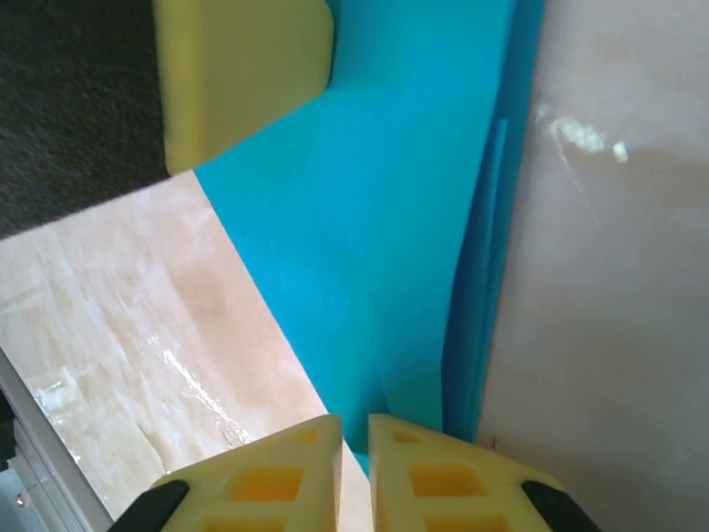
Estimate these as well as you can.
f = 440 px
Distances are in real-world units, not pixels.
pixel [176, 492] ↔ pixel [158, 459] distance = 12 cm
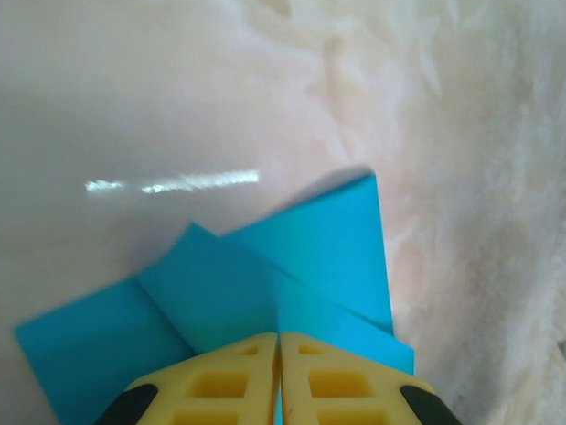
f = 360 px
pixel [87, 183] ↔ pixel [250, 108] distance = 4 cm
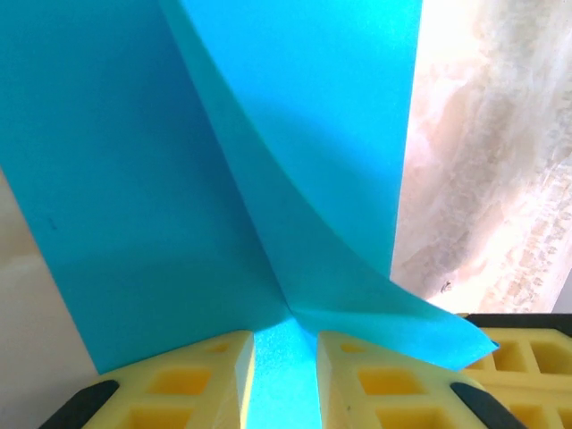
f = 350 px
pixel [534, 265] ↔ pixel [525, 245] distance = 7 cm
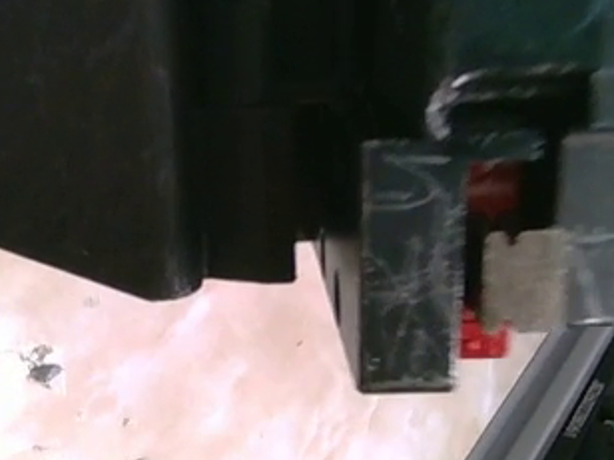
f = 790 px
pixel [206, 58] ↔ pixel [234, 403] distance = 13 cm
